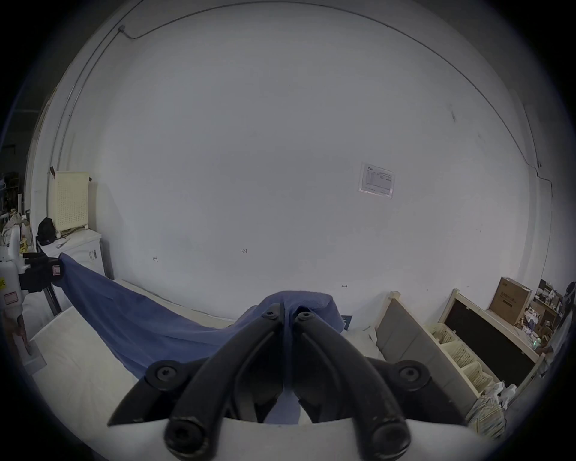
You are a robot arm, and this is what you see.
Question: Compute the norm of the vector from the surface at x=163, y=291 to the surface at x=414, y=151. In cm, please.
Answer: 194.3 centimeters

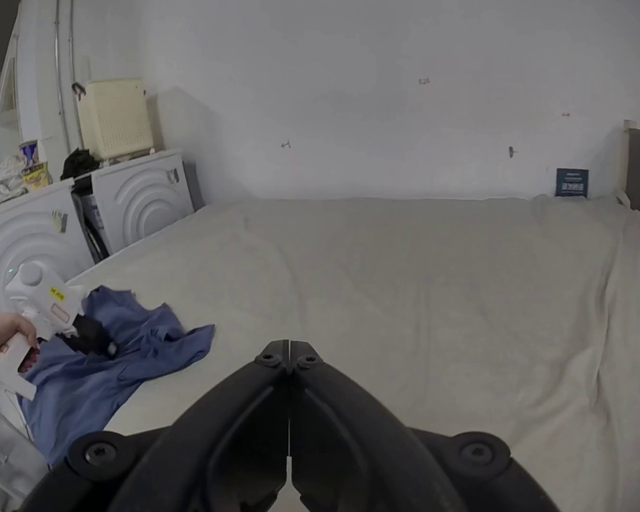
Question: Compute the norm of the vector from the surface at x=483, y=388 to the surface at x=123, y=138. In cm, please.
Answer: 171.3 centimeters

